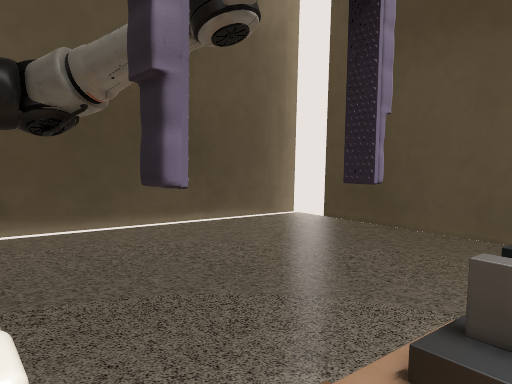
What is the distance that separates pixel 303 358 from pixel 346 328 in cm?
51.3

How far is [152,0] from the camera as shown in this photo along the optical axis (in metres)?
0.14

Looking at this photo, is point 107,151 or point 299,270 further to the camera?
point 107,151

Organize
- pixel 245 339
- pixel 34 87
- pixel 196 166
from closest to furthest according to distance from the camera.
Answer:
pixel 34 87 < pixel 245 339 < pixel 196 166

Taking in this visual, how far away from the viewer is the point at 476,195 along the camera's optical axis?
218.03 inches

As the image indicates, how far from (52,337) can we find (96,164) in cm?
386.1

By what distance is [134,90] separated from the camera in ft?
19.77

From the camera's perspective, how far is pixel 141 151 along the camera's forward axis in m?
0.16

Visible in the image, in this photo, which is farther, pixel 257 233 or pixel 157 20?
pixel 257 233

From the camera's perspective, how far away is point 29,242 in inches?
189.46

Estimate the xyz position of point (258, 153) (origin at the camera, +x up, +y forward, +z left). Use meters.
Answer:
(0.764, 7.686, -0.050)

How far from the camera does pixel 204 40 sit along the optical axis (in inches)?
18.83

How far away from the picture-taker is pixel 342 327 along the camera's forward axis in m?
2.52

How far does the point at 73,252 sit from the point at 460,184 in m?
5.30

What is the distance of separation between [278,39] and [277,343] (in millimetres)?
6796

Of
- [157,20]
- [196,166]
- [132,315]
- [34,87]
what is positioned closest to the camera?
[157,20]

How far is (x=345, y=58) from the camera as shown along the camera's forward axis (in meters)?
7.23

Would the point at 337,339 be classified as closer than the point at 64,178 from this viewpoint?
Yes

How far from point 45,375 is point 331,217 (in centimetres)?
623.8

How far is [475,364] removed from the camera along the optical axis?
15.49 inches

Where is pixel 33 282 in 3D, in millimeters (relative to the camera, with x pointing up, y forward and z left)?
(-768, 3288, 1889)

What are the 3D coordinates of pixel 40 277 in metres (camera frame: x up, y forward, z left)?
(-0.757, 3.428, 1.907)

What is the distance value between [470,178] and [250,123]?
389.9 cm
